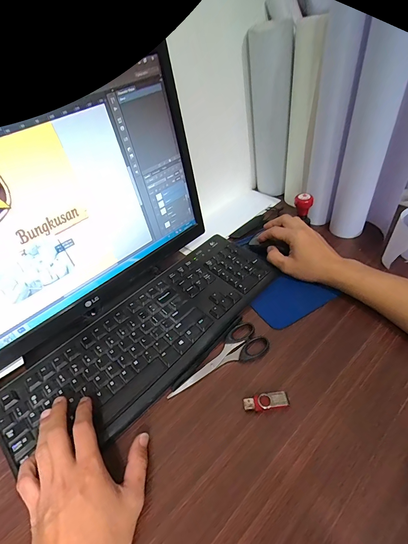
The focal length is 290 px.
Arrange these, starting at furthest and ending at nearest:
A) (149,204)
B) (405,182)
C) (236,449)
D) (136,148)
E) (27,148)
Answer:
(405,182) → (149,204) → (136,148) → (236,449) → (27,148)

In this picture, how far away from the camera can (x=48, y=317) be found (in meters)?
0.36

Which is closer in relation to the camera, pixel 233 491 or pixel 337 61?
pixel 233 491

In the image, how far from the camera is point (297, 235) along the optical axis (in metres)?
0.46

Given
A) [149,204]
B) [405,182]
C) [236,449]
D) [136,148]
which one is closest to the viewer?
[236,449]

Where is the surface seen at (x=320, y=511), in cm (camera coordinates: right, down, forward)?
(11.3, 23.3, 27.9)

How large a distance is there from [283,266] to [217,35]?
0.44 meters

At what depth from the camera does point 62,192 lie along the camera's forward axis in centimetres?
32.0

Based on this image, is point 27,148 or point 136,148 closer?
point 27,148

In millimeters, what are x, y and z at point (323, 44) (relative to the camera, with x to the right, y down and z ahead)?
(179, -342, 431)

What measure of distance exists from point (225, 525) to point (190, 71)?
0.72 meters

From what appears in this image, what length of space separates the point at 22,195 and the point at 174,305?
0.25m

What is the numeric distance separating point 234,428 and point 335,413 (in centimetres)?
12.0

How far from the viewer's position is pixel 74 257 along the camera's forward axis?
0.36m

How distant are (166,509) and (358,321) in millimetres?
341

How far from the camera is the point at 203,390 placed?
14.59 inches

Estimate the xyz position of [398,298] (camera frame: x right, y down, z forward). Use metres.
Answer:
(0.262, 0.036, 0.387)

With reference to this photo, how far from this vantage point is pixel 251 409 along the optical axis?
343mm

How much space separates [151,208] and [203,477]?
335 millimetres

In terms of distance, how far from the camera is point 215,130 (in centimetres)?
64.3

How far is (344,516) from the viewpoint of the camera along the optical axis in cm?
27.5

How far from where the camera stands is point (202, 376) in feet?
1.25

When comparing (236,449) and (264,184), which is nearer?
(236,449)
